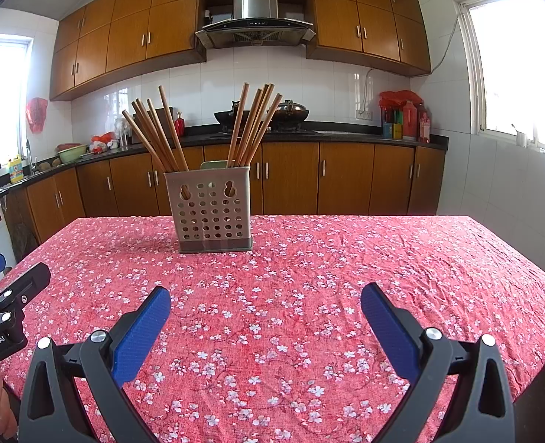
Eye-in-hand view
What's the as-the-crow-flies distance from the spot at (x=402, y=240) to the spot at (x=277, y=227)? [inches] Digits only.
10.4

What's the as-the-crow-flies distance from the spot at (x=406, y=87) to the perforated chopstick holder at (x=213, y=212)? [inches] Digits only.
98.1

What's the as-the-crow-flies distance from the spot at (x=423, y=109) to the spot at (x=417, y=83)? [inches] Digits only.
17.0

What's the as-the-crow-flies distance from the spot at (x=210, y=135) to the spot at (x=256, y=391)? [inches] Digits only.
68.1

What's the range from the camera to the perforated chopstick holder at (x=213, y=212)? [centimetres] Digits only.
35.7

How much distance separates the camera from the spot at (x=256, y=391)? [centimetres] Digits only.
16.3

